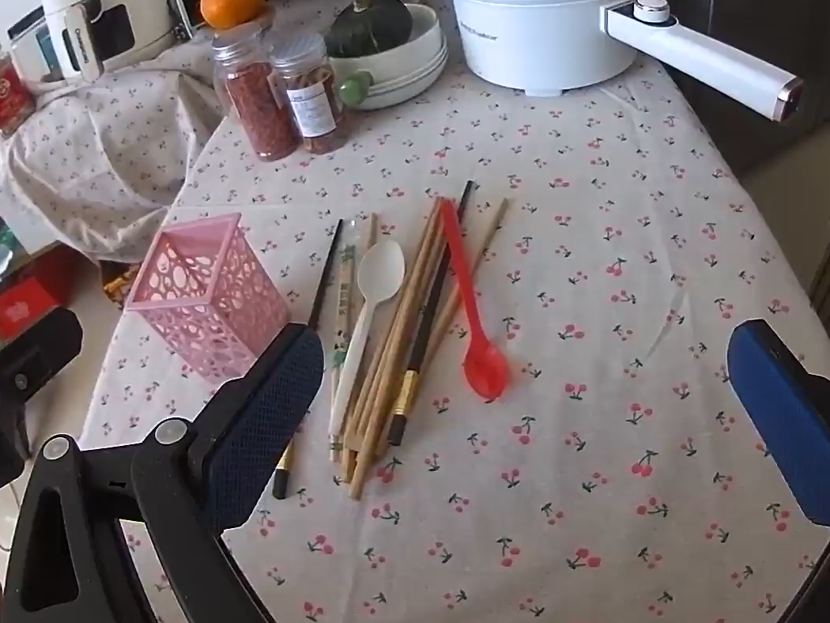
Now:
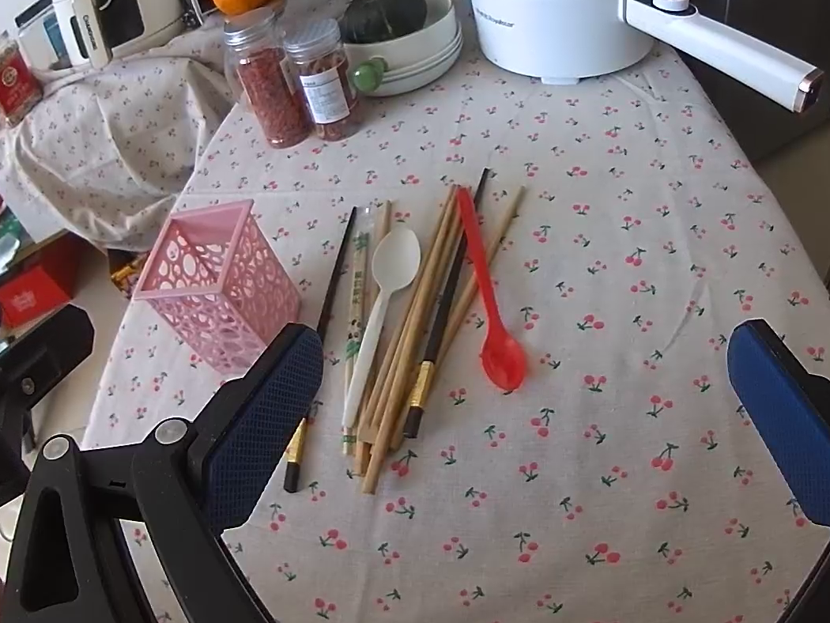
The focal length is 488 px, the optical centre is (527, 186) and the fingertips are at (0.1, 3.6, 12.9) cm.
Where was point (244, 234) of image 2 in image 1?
[232, 246]
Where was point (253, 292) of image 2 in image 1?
[241, 303]
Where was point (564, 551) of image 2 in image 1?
[546, 555]
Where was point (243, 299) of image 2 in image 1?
[231, 310]
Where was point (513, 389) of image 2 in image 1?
[495, 398]
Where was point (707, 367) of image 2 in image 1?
[687, 375]
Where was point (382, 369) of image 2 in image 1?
[367, 379]
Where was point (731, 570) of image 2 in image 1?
[712, 574]
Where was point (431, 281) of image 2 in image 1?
[415, 292]
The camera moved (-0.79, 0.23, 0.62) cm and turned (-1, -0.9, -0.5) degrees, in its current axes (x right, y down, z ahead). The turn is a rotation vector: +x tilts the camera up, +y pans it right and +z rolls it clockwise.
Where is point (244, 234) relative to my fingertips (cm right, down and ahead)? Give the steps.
Match in image 1: (232, 246)
Lens distortion: too large to triangulate
Depth by eye ≈ 27.0 cm
Right of the camera ≈ -17.9 cm
Down from the camera ≈ 3.0 cm
Offset = (right, down, depth) - fingertips = (-17.9, 3.0, 27.0) - (0.1, 3.6, 12.9) = (-18.0, -0.6, 14.1) cm
Would closing now pinch that exact spot? no
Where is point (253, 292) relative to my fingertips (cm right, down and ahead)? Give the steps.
Match in image 1: (241, 303)
Lens distortion: too large to triangulate
Depth by eye ≈ 27.0 cm
Right of the camera ≈ -17.5 cm
Down from the camera ≈ 6.7 cm
Offset = (right, down, depth) - fingertips = (-17.5, 6.7, 27.0) - (0.1, 3.6, 12.9) = (-17.6, 3.1, 14.1) cm
Would closing now pinch that exact spot? no
